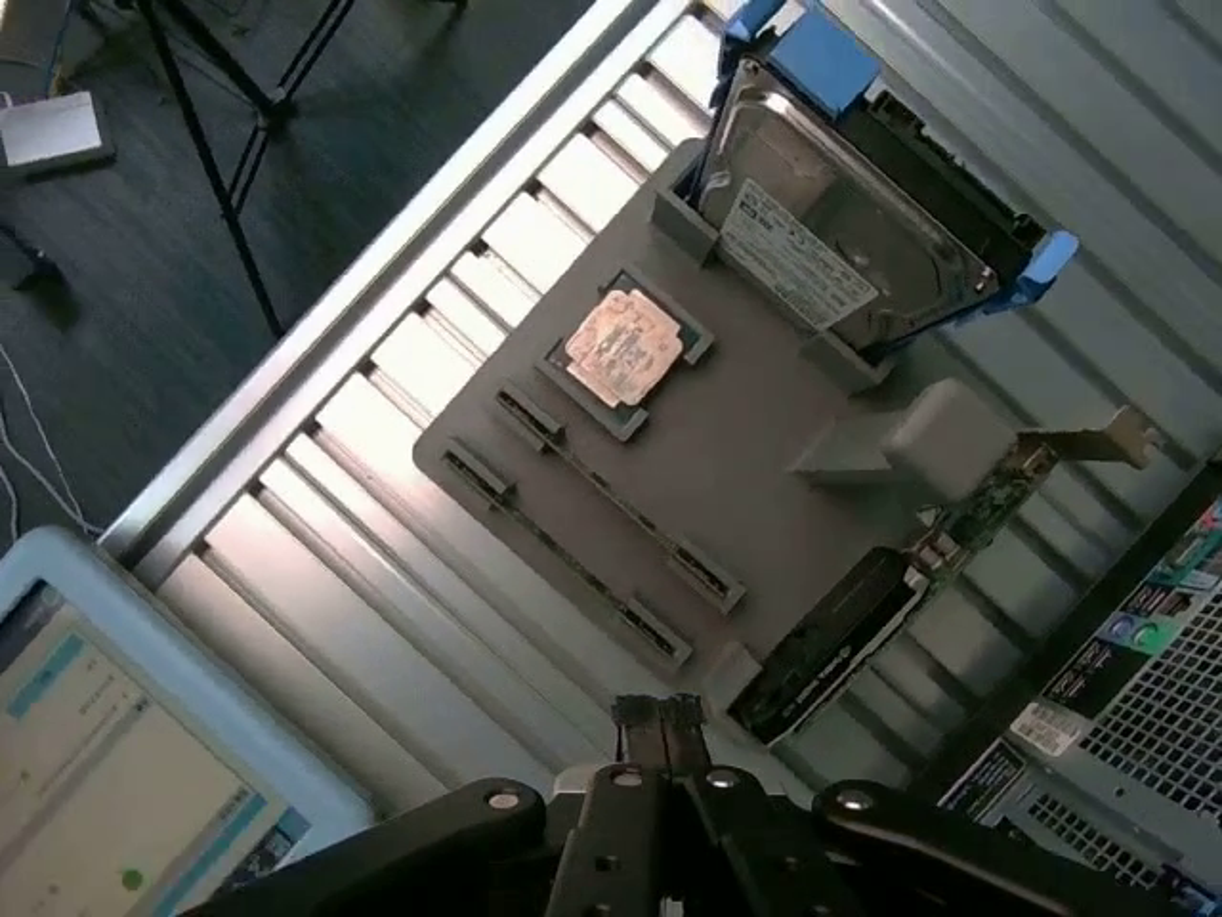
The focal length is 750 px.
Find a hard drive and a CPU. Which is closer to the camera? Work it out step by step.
Hard drive: at (841, 209), depth ≈ 23.4 cm
CPU: at (627, 344), depth ≈ 34.3 cm
Compare the depths: 23.4 < 34.3
Closer to the camera: hard drive
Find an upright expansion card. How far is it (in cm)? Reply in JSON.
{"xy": [862, 612], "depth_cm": 28.8}
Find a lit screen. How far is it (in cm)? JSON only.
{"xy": [117, 763], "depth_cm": 33.1}
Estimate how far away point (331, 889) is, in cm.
7.8
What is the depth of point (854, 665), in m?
0.284
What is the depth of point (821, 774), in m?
0.363
